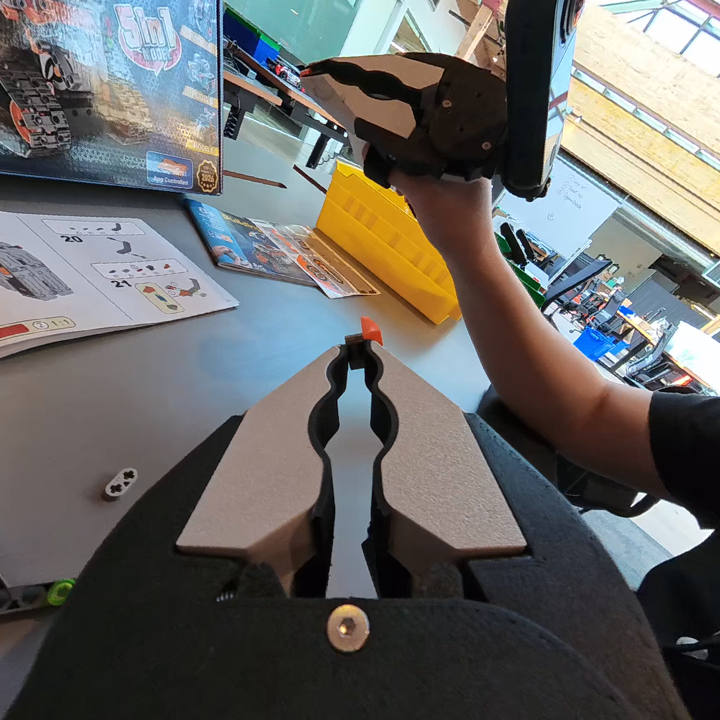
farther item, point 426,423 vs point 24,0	Point 24,0
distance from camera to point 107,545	0.063 m
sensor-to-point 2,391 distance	0.164 m
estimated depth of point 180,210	0.394 m
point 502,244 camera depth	1.055 m
